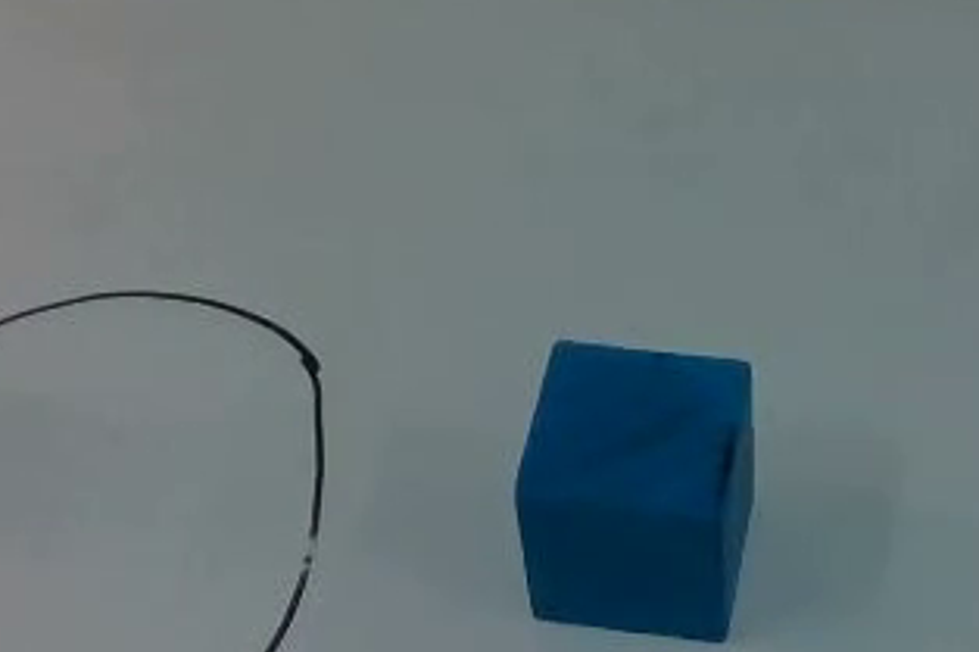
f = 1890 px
From the image, the width of the blue cube is estimated at 56 mm.
The z-distance from the camera to the circle is 494 mm.
